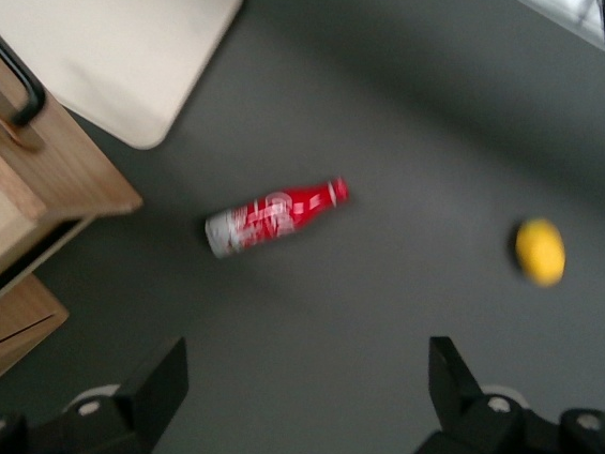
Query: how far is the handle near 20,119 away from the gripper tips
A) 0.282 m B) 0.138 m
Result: A
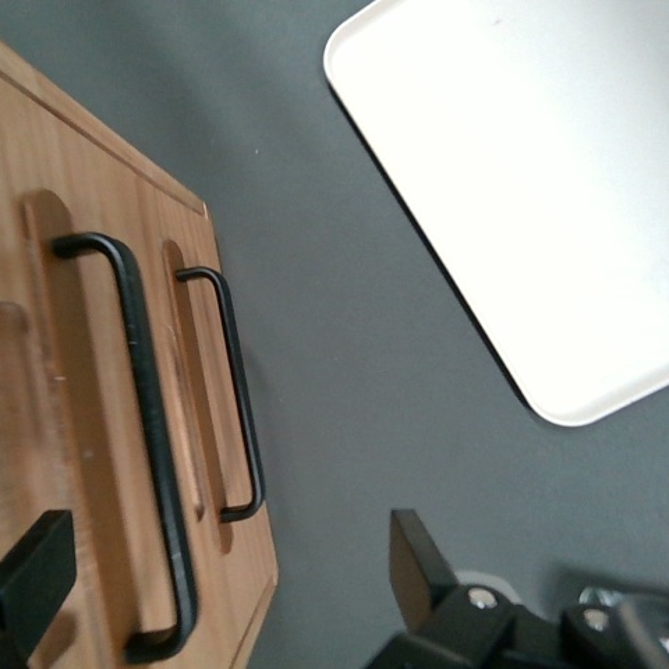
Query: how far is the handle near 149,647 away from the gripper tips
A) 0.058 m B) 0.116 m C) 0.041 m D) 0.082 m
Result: D
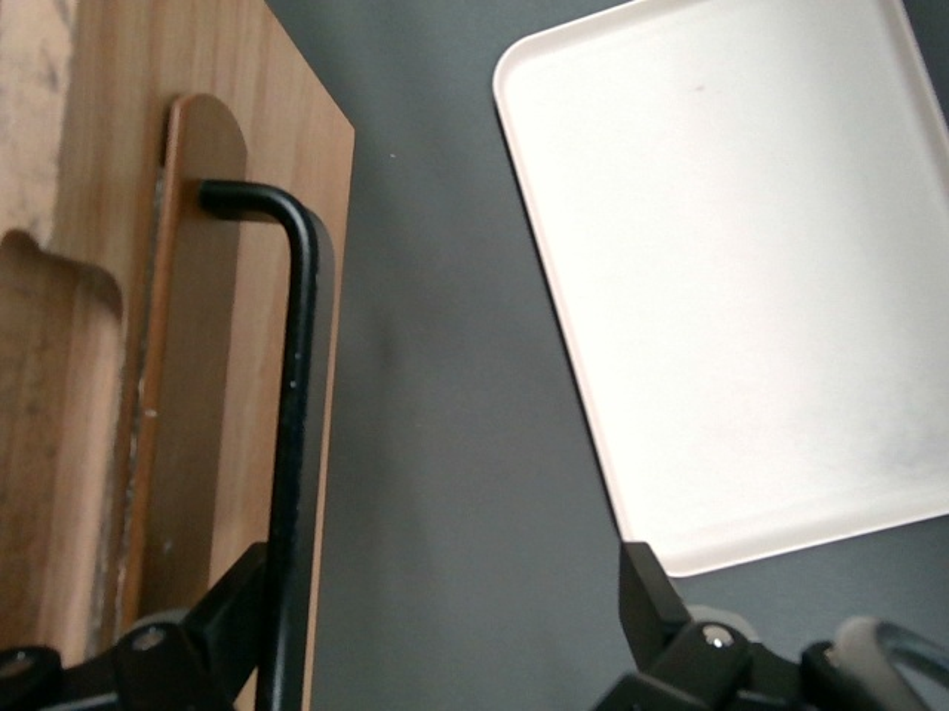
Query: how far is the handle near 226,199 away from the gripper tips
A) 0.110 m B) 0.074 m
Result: A
